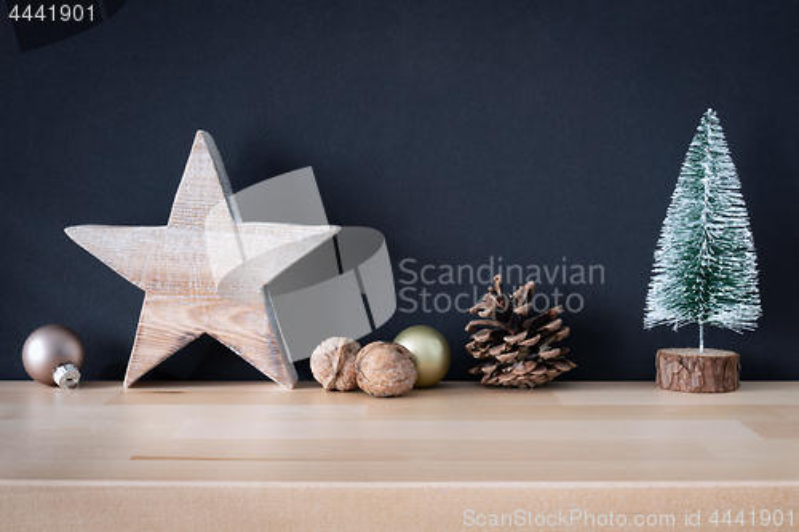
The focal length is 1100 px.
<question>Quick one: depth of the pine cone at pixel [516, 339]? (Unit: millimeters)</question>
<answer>719mm</answer>
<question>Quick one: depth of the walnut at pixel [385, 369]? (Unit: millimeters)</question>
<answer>699mm</answer>
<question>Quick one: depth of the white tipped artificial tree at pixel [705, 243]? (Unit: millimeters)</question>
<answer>721mm</answer>
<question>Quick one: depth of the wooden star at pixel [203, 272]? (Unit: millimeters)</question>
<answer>735mm</answer>
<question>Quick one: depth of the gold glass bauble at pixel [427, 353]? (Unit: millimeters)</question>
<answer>727mm</answer>
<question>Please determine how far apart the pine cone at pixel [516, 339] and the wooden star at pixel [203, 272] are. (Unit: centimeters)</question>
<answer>21.3cm</answer>
